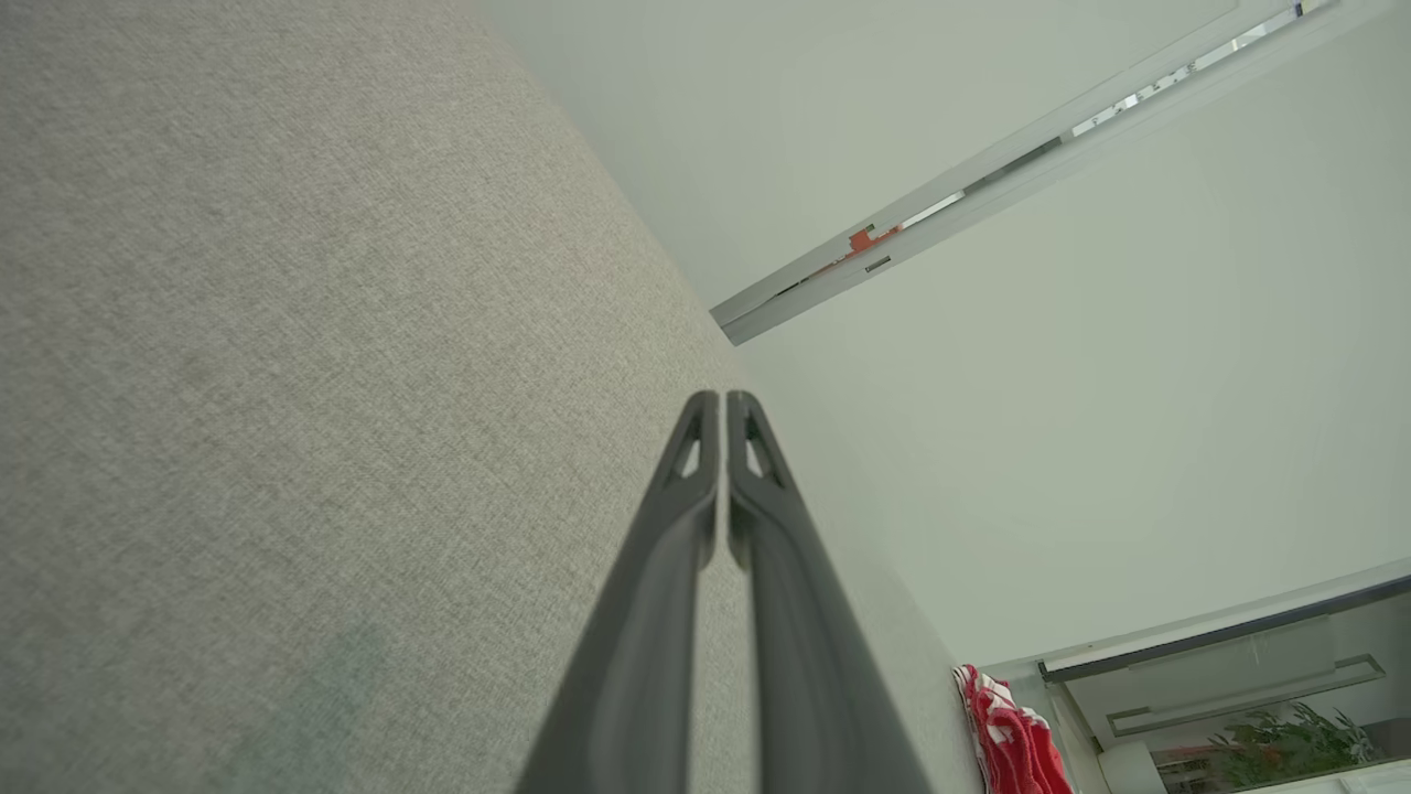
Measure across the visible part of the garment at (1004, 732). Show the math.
Actual size ≈ 6.9 cm
Edge pixels: (977, 740), (1046, 721)
Apparent size = √((1046 - 977)² + (740 - 721)²) = 72 px
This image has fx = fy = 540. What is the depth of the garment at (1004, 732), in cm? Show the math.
Distance from the camera = focal length × actual size / apparent size = 540 × 6.9 / 72 = 51.8 cm
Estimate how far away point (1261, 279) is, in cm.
64.7
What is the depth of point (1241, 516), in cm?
84.7
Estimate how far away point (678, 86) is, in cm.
64.4
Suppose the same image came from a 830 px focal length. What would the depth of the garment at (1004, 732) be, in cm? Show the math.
Distance from the camera = focal length × actual size / apparent size = 830 × 6.9 / 72 = 79.5 cm
